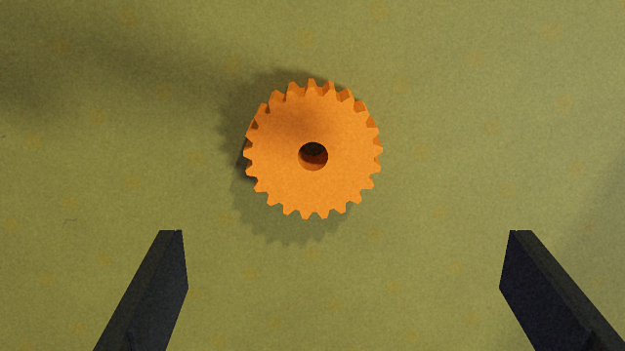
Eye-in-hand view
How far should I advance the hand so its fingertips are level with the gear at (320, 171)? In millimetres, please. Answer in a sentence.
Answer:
Ignoring sideways offset, the gear at (320, 171) is ahead of the fingertips along the tool axis by 71 mm.
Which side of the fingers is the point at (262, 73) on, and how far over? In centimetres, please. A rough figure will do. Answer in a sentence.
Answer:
The TCP must translate sideways to align with the point at (262, 73), by 3 cm to the left.
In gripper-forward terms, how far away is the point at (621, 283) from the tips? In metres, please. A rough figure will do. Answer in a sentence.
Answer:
Along the tool axis, the point at (621, 283) sits beyond the tool tip by 0.09 m.
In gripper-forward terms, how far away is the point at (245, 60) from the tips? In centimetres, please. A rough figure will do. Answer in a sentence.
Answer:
The gripper's remaining advance to be level with the point at (245, 60) is 9 cm.
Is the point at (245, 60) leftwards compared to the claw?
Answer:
Yes
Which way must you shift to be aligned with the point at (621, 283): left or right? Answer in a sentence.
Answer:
Aligning the TCP with the point at (621, 283) requires a shift to the right.
